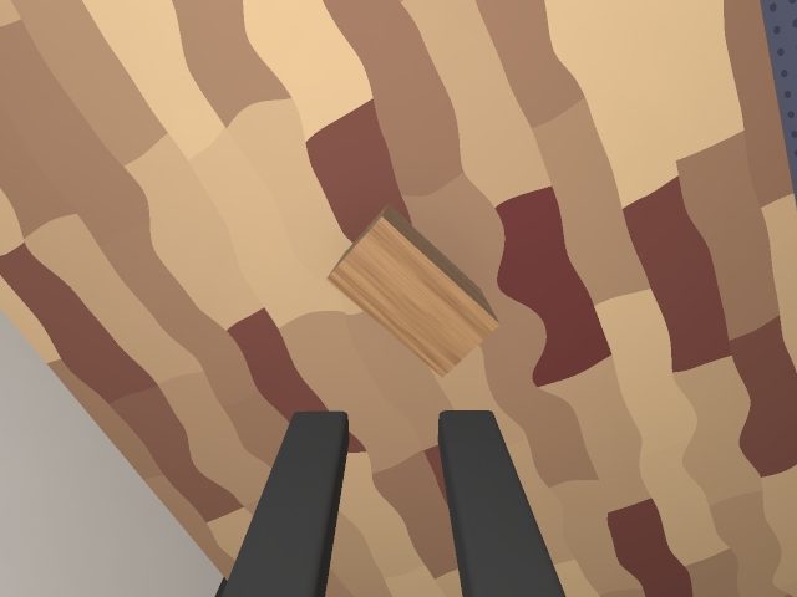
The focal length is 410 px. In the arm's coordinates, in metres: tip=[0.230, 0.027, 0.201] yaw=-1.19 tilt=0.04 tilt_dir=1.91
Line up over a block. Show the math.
Block: pixel (414, 291)
Where the gripper would land: (401, 290)
Gap right in the image ≈ 0.006 m
Gap up in the image ≈ 0.000 m
Image right, in the arm's axes = (cos(yaw), sin(yaw)) = (cos(-1.19), sin(-1.19)) = (0.372, -0.928)
Image up, in the arm's axes = (-sin(yaw), cos(yaw)) = (0.928, 0.372)
Move = gap right × image right + gap up × image up = 0.006 × (0.372, -0.928) + 0.000 × (0.928, 0.372) = (0.002, -0.006) m
Goal = tip + move = (0.230, 0.027) + (0.002, -0.006) = (0.232, 0.021) m
Distance to move = √(0.002² + (-0.006)²) = 0.006 m
Lined up before moving (within 0.02 m)? 0.006 < 0.02, so yes
